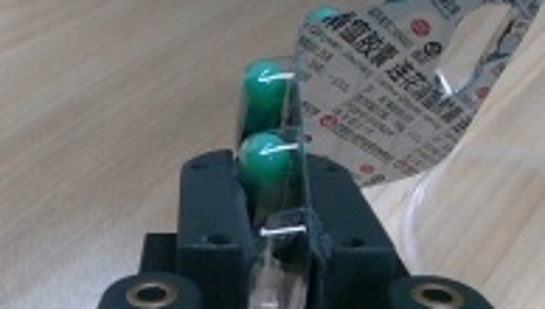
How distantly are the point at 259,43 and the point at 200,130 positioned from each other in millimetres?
44

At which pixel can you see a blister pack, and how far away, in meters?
(389, 74), 0.118 meters

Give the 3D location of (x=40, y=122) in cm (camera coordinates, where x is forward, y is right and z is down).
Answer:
(18.6, -7.2, -1.0)

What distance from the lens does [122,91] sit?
0.20m

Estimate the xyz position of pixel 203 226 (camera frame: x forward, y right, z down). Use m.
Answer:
(0.089, -0.010, 0.011)

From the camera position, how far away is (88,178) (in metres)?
0.18

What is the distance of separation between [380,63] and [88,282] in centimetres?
9.7

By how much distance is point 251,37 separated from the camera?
0.22 meters

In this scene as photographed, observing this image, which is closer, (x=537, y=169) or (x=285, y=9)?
(x=537, y=169)

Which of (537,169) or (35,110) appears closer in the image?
(537,169)

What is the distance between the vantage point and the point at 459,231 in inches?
6.83

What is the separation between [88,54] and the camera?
0.20 meters

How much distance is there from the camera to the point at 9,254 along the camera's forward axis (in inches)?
6.31

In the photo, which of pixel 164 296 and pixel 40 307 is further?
pixel 40 307

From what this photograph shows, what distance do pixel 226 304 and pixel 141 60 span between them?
139 millimetres

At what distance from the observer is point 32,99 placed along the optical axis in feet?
0.62

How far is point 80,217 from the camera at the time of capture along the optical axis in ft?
0.56
